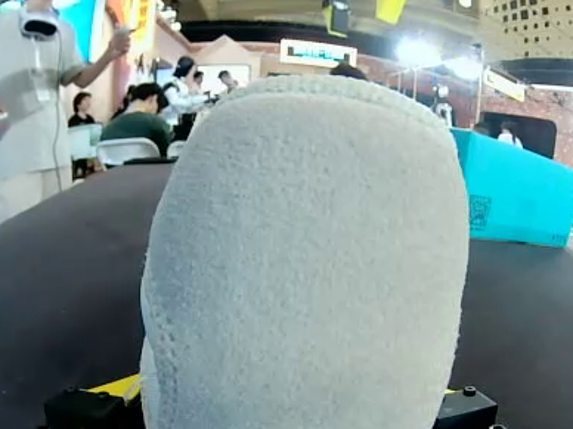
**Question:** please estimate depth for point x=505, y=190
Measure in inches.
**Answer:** Maybe 13.9in.

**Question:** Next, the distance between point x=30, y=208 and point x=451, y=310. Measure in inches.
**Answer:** I get 22.4in.

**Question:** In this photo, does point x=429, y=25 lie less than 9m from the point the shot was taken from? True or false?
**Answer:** True.

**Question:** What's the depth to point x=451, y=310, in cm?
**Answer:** Roughly 5.6cm from the viewpoint.

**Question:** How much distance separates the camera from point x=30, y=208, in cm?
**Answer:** 39.0cm from the camera.

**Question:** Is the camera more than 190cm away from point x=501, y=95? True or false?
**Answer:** True.

